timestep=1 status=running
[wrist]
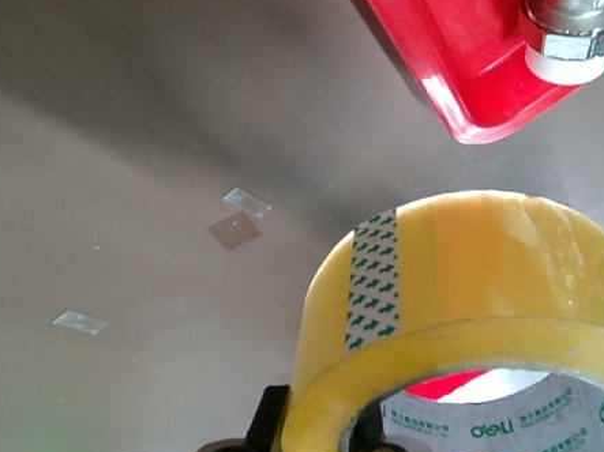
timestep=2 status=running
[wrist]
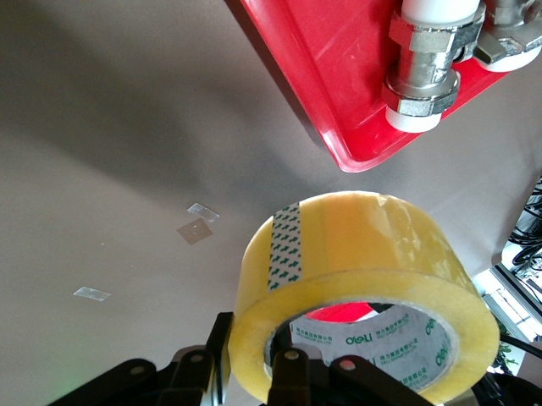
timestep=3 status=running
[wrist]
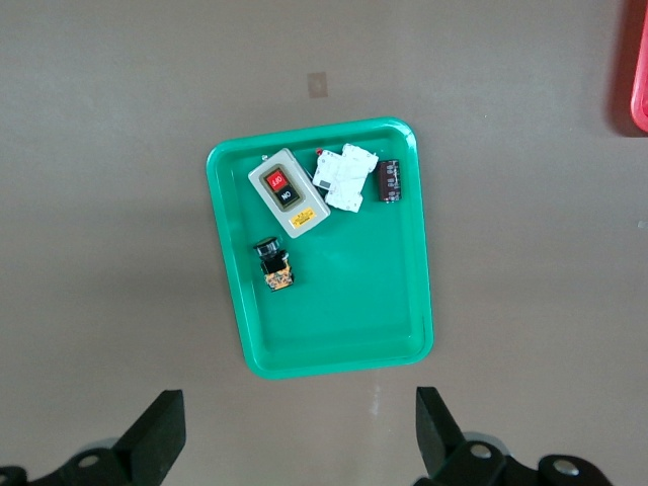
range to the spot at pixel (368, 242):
53.3 cm
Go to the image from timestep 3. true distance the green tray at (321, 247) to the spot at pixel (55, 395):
47.8 cm
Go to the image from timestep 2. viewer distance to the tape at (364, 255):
11.7 cm
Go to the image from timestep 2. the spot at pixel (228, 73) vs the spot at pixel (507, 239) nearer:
The spot at pixel (228, 73)
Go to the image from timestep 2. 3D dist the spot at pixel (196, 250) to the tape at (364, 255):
22.8 cm
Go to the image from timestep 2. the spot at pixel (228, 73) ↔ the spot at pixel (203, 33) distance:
2.7 cm
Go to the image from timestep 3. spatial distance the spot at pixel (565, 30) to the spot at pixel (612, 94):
9.9 cm
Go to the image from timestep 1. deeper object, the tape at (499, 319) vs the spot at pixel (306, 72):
The spot at pixel (306, 72)
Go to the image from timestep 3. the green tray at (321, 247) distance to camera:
53.6 cm
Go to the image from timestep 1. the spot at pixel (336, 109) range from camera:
27.0 cm
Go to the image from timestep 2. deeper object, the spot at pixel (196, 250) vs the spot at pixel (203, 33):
The spot at pixel (196, 250)
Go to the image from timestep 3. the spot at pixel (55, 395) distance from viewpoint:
60.3 cm
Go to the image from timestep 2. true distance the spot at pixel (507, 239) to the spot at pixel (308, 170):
86.6 cm
